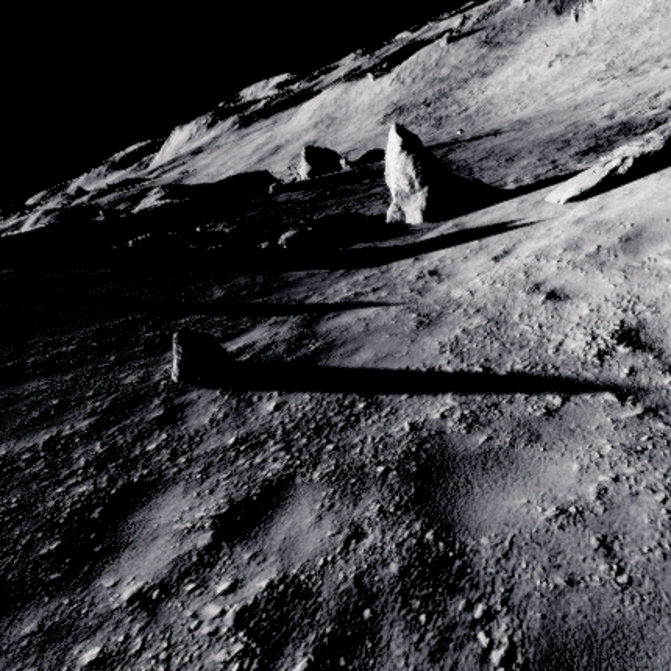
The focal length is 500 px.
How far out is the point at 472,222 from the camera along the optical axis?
11118 mm

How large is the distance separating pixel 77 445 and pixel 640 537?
4306 mm

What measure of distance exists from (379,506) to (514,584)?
0.90 meters

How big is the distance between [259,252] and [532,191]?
23.5ft

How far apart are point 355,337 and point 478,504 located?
325cm

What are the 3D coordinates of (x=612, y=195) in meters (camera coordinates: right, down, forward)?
(4.44, -2.20, 8.23)

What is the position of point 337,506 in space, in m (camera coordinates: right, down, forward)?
(0.01, 1.05, 2.98)

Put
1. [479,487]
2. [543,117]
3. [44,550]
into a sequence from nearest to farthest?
1. [479,487]
2. [44,550]
3. [543,117]

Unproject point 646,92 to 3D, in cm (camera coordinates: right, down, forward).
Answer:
(1857, -1434, 3115)

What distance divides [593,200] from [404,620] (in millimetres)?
8411

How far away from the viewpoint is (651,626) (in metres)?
1.88

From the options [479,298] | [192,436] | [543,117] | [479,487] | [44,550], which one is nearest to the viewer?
[479,487]

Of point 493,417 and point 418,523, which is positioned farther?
point 493,417

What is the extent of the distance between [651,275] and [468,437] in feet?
9.65

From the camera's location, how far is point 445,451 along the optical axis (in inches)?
130

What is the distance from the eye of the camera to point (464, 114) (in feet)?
233

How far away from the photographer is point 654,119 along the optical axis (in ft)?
79.0

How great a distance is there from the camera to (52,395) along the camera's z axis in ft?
18.4

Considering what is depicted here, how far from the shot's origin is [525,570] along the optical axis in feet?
7.40

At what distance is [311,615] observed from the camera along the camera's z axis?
226cm

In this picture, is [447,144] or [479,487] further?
[447,144]

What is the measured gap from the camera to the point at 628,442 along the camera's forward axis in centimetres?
300

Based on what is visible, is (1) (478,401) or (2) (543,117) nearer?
(1) (478,401)
